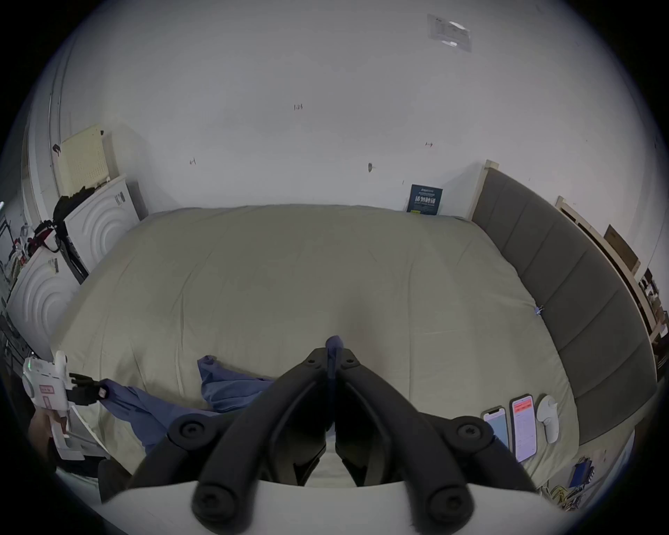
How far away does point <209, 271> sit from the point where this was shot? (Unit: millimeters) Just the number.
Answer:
537
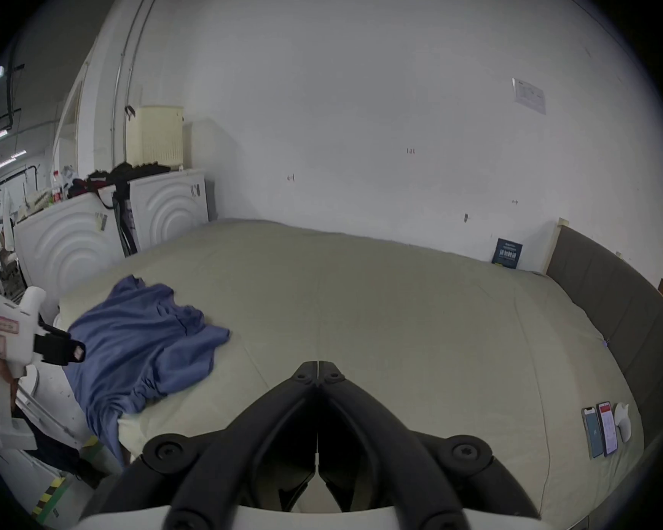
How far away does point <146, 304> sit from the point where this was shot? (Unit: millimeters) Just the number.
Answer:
432
